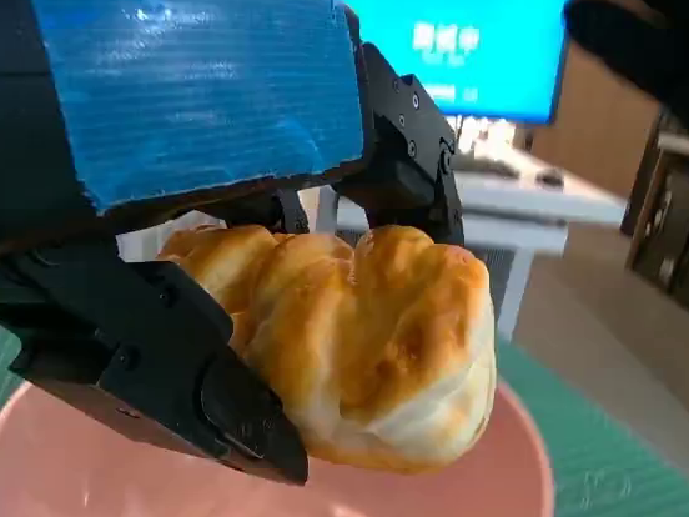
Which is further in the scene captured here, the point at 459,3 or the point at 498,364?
the point at 459,3

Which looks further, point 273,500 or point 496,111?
point 496,111

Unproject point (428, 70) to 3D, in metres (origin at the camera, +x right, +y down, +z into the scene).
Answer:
(0.204, -0.453, 1.164)

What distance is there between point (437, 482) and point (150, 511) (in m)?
0.128

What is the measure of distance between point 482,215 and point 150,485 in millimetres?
996

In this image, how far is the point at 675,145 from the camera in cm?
276.2

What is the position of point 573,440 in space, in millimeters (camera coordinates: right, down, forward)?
(159, 126, 333)

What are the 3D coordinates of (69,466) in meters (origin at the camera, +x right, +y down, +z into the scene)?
(-0.101, 0.077, 0.184)

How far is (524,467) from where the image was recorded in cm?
18.9

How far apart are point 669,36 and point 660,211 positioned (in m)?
3.260

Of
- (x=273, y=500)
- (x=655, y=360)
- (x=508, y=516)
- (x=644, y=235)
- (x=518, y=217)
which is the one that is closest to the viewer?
(x=508, y=516)

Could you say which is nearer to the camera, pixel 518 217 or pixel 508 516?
pixel 508 516

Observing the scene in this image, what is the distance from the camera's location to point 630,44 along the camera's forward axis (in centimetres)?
13.9

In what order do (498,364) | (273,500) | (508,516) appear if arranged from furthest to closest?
(498,364) > (273,500) > (508,516)

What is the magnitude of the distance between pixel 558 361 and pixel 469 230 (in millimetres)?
1168

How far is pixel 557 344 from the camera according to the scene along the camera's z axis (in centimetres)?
212.2

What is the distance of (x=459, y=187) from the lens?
41.99 inches

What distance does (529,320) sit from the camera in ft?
7.634

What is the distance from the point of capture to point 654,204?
289.6 cm

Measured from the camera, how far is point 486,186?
106.6 cm

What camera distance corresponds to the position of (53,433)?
180 millimetres

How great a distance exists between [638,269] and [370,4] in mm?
2700

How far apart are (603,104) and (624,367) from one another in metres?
2.201
